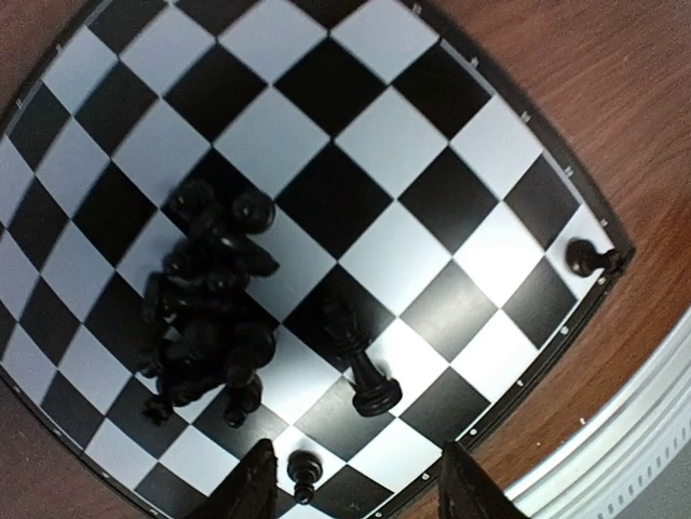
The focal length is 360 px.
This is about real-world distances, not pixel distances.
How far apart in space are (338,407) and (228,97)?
129 mm

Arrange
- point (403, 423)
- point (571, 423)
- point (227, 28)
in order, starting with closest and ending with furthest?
point (227, 28), point (403, 423), point (571, 423)

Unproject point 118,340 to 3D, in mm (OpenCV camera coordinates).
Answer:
(-99, 29, 128)

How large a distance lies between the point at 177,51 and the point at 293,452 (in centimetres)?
17.4

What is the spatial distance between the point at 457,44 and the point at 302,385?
15.3cm

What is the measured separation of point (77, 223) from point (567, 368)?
0.25 metres

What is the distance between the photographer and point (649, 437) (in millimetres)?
189

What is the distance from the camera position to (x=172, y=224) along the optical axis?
0.411 ft

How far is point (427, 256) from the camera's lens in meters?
0.14

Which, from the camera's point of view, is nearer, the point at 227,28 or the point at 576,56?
the point at 227,28

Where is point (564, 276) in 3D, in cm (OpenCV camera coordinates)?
(9.4, 0.3, 14.6)

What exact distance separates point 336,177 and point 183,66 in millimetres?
78

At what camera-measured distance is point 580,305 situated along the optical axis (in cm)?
14.9

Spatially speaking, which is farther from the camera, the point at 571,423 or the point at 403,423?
the point at 571,423

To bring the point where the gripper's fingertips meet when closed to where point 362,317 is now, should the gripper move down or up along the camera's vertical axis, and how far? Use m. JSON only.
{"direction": "up", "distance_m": 0.035}

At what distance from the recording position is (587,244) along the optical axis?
0.14 metres

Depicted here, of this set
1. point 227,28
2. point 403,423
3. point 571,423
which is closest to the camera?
point 227,28

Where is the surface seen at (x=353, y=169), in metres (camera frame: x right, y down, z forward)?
(-0.001, -0.037, 0.130)

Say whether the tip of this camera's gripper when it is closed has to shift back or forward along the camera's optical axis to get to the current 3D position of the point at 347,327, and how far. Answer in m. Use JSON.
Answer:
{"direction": "forward", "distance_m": 0.034}

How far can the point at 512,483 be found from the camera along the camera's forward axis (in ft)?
0.59

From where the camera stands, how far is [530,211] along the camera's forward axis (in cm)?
14.0

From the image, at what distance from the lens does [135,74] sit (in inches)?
4.53

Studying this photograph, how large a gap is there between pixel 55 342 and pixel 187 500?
98 mm

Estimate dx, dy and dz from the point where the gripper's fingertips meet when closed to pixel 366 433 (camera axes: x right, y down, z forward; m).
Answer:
(0.004, 0.016, 0.051)

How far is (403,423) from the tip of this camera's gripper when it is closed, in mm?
57

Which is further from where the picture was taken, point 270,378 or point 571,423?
point 571,423

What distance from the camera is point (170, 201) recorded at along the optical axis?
12.4 cm
